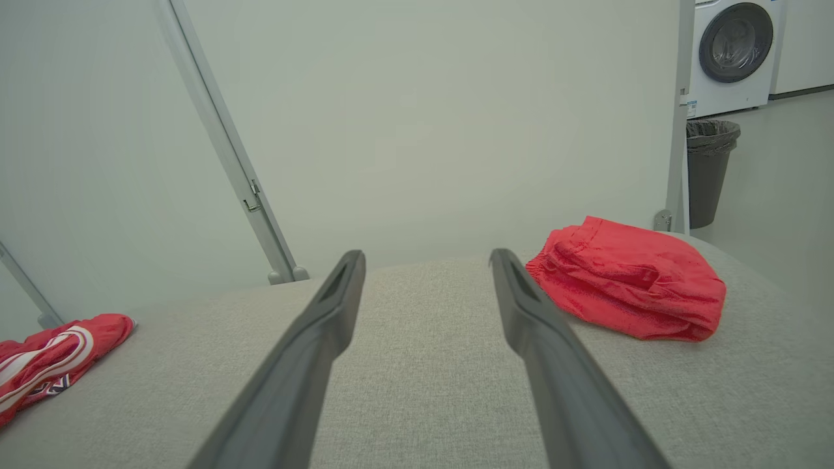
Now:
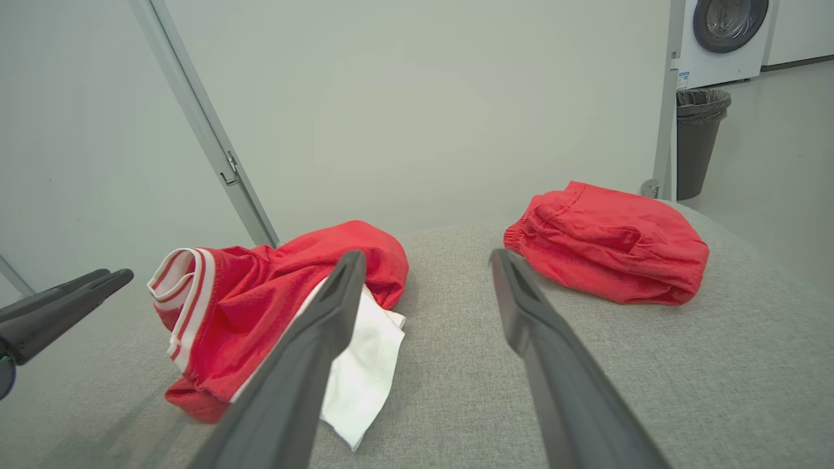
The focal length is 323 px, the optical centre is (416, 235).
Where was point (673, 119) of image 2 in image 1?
[684, 150]
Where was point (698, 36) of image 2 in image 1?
[704, 66]
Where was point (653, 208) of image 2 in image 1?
[670, 245]
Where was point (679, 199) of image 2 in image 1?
[692, 229]
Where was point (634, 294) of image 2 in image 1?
[654, 330]
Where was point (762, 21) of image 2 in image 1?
[767, 52]
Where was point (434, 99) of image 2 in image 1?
[450, 132]
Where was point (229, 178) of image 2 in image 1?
[251, 205]
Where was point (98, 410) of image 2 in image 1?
[128, 435]
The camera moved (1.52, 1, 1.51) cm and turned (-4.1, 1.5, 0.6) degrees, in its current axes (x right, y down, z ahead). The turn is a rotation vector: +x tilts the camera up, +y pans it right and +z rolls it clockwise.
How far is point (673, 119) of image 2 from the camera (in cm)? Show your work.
Same point in image 1: (684, 150)
Lens distortion: small
Without the rotation = (684, 150) rotated by (4.1, -1.5, -0.6) degrees = (675, 124)
Parallax in y = 124 − 119 = 5 px, too small to triangulate
Depth ≈ 65.0 cm
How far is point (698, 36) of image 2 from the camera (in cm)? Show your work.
Same point in image 1: (704, 66)
Lens distortion: too large to triangulate
Depth ≈ 179.6 cm
